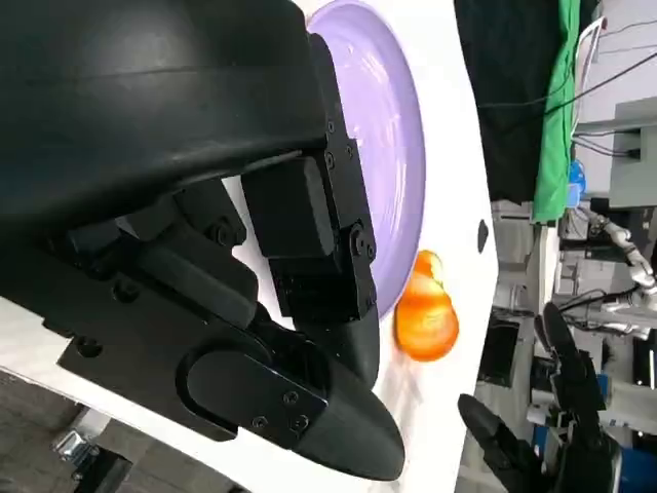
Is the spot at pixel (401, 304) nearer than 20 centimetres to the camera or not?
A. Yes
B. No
B
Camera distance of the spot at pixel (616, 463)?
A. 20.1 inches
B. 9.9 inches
B
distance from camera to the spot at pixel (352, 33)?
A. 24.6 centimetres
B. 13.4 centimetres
A
